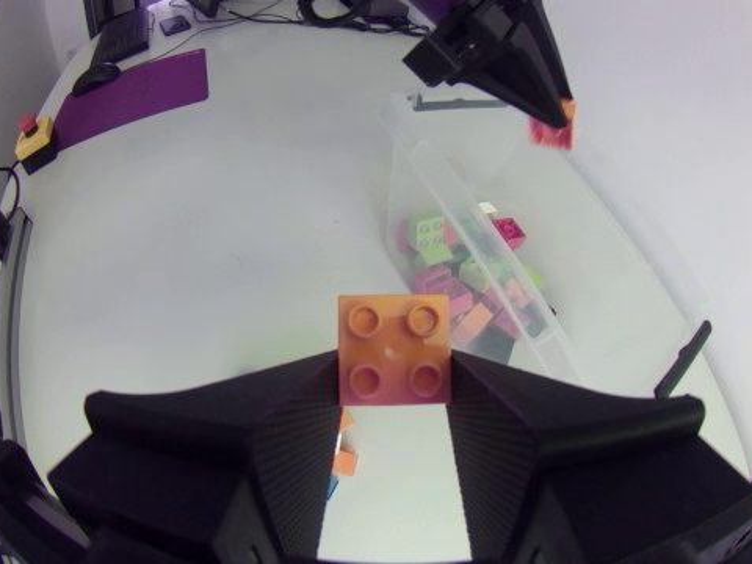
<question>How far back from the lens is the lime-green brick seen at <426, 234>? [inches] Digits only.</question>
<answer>11.0</answer>
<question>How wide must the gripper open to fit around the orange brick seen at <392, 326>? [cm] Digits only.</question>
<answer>2.9</answer>
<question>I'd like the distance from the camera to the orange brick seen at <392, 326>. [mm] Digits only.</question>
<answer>92</answer>
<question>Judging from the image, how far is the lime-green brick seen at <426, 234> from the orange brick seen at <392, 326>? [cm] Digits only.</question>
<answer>19.2</answer>
